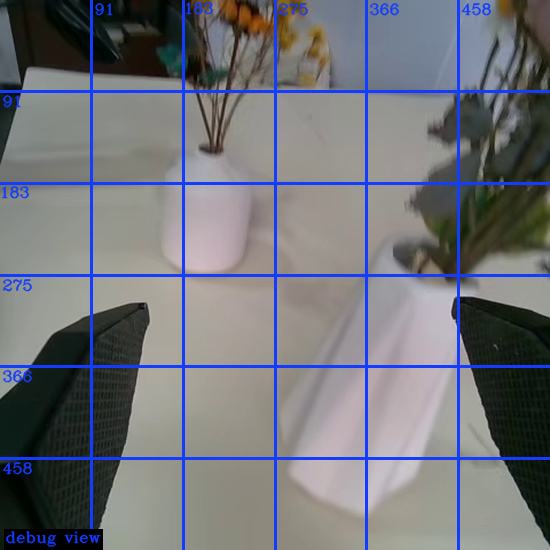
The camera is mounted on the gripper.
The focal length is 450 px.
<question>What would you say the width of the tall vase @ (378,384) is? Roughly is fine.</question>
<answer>2 inches.</answer>
